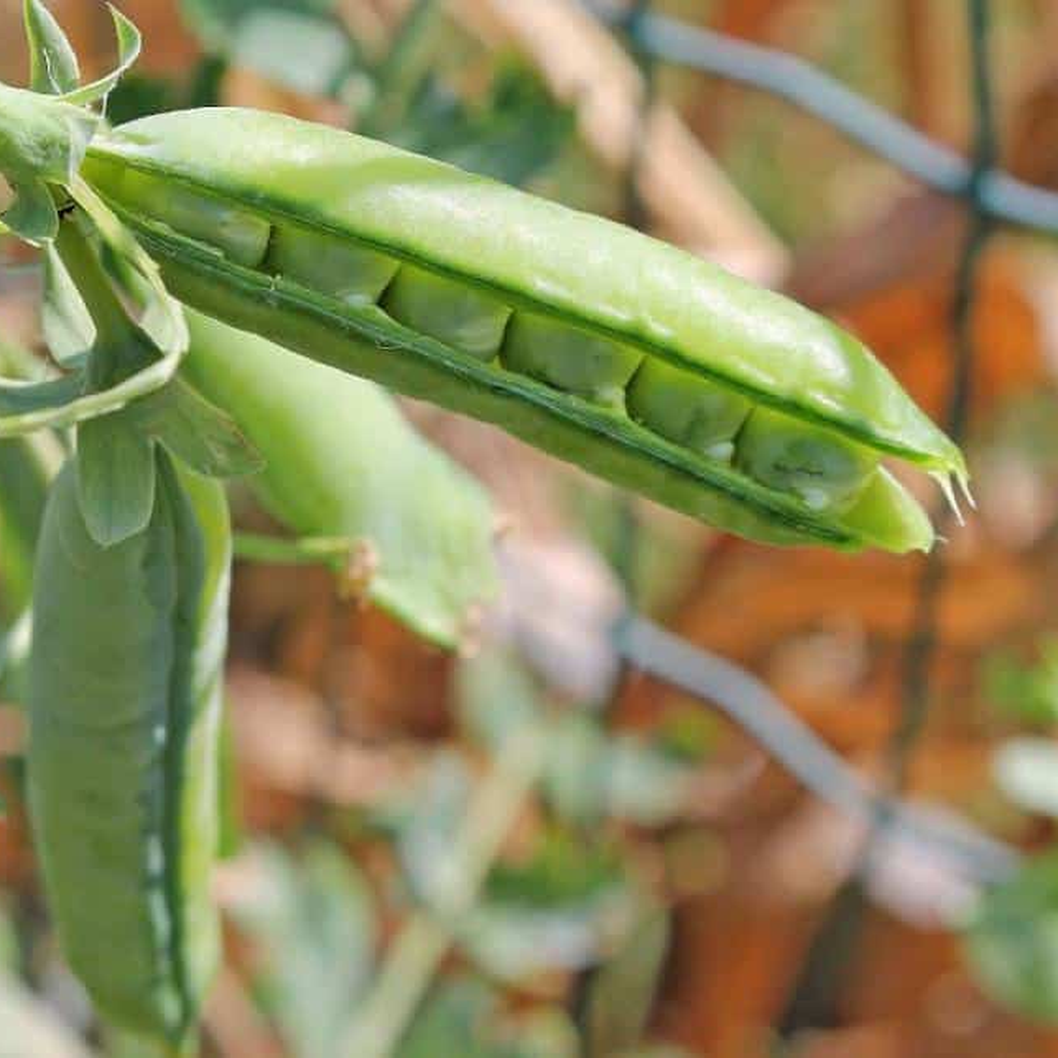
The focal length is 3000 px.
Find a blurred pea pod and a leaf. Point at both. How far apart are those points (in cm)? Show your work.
Blurred pea pod: at (354, 477), depth ≈ 30.4 cm
Leaf: at (114, 479), depth ≈ 24.4 cm
Gap across the image ≈ 2.1 cm
Depth gap = 30.4 − 24.4 = 6.0 cm
Distance = √(gap across the image² + depth gap²) = √(2.1² + 6.0²) = 6.4 cm
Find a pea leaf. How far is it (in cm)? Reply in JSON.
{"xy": [198, 431], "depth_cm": 24.2}
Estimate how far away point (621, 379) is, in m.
0.241
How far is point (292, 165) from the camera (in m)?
0.236
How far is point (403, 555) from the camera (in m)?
0.315
